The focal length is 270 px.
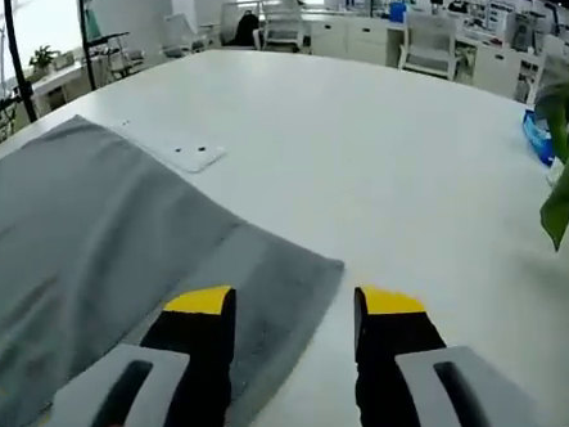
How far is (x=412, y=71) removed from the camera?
1.833m

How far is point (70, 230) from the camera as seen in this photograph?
0.754 ft

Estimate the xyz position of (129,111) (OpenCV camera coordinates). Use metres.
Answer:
(-0.334, -0.204, 0.482)

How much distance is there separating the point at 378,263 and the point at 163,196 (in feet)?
0.717

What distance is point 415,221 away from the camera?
0.742 ft

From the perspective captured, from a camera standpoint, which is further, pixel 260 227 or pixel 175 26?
pixel 175 26

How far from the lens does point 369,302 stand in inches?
3.71

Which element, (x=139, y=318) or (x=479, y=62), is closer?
(x=139, y=318)

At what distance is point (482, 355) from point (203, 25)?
4145mm

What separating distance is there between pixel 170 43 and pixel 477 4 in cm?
571.2

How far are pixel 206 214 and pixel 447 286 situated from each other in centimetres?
21.6

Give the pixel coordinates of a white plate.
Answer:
[189, 153]

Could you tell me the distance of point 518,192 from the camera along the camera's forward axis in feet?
0.777

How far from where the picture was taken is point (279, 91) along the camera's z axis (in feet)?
1.606

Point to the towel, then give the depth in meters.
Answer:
(80, 241), 0.220 meters

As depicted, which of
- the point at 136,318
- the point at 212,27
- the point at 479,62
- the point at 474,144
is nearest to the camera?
the point at 136,318

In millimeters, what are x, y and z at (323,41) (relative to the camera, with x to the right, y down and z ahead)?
(372, -1612, 2195)

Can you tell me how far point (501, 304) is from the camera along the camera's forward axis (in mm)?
152

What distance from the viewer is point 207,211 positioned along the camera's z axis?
25.1 cm
